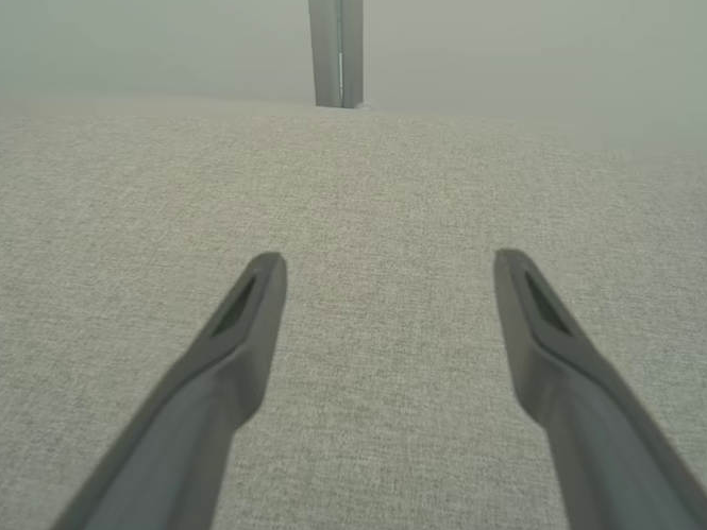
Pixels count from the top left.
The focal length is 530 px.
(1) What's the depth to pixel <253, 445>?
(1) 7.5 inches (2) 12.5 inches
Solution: (1)
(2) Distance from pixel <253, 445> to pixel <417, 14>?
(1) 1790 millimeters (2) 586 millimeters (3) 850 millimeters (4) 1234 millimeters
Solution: (2)
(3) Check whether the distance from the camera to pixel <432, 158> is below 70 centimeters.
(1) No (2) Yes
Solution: (2)
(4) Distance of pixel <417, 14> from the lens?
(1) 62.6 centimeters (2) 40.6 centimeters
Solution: (1)
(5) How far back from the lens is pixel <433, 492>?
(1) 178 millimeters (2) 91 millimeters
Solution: (1)
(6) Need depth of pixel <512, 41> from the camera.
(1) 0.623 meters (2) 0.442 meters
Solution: (1)
